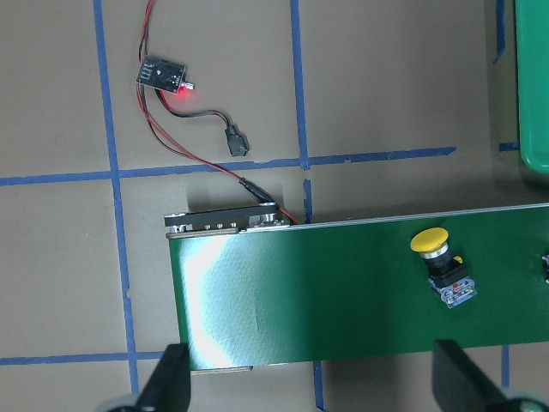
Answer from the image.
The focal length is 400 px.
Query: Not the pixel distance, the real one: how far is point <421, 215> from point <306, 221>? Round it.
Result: About 14 centimeters.
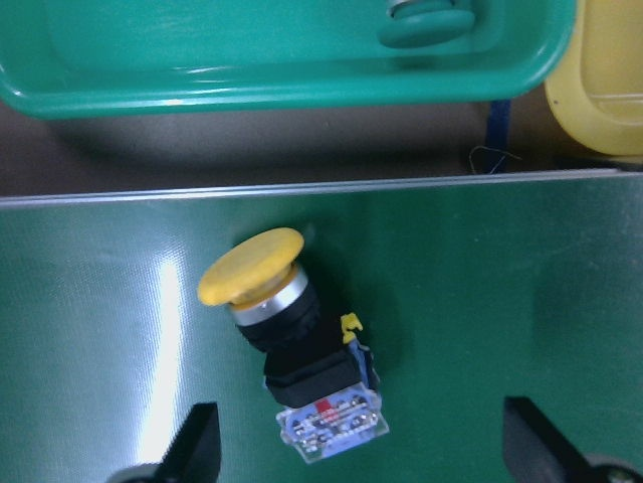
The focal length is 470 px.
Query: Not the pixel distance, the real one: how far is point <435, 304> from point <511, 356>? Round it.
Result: About 4 centimeters.
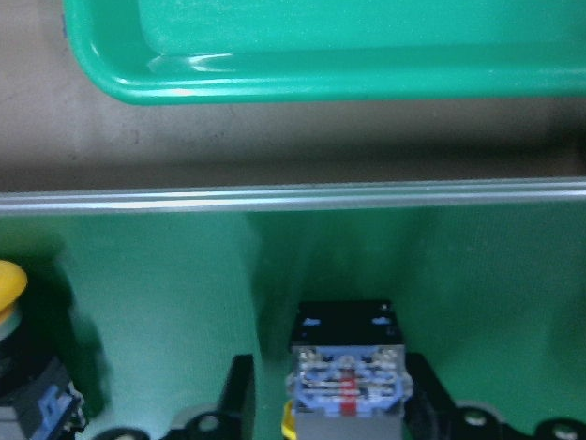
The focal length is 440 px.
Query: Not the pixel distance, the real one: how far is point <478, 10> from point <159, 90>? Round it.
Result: About 13 centimeters.
